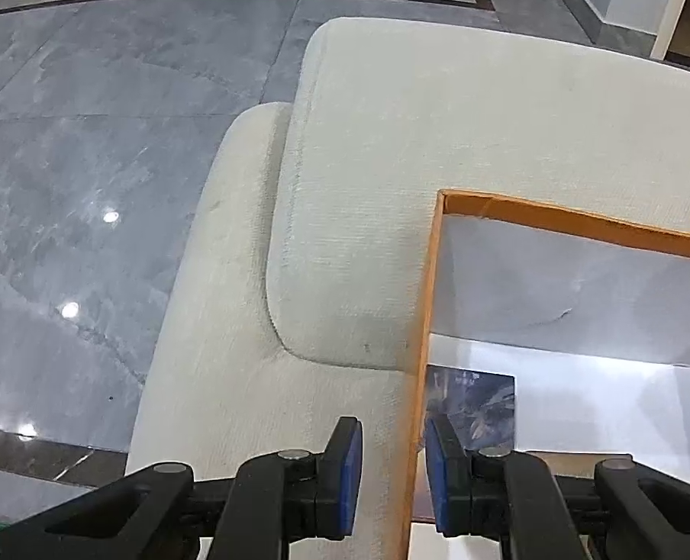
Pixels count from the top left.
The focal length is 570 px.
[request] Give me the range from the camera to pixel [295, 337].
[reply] It's roughly 36.6cm from the lens.
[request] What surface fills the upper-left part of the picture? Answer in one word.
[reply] Floor
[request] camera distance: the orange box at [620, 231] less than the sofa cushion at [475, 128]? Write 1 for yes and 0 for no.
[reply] 1
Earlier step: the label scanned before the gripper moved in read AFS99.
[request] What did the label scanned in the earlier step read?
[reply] It read AFS99
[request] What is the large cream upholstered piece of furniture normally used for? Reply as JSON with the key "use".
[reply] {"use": "sitting"}
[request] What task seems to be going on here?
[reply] The gripper seems to be reaching over an open box, perhaps to pick up or place an item.
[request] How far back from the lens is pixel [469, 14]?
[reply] Approximately 167.7cm.
